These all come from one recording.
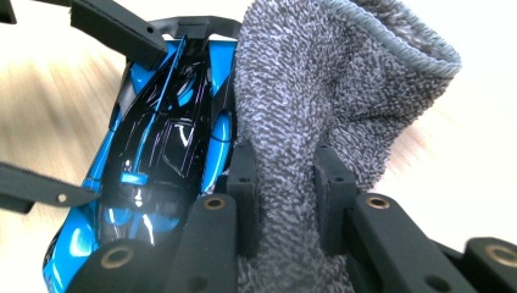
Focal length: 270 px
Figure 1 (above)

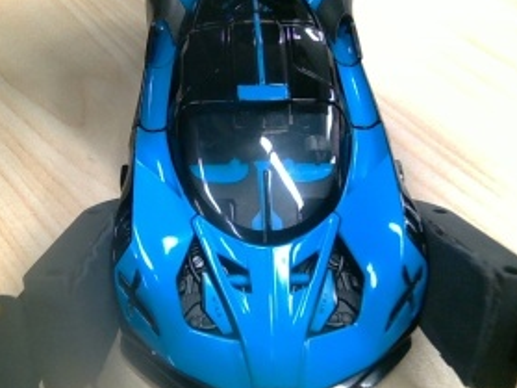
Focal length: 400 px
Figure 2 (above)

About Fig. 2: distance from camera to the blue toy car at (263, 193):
8 centimetres
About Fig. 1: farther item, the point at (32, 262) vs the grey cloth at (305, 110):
the point at (32, 262)
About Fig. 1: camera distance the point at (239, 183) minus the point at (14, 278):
-6 centimetres
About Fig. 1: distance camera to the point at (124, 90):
13 centimetres
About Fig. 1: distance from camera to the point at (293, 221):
7 centimetres
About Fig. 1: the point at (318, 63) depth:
9 centimetres
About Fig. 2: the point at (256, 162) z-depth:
8 centimetres
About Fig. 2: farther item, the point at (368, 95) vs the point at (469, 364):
the point at (368, 95)
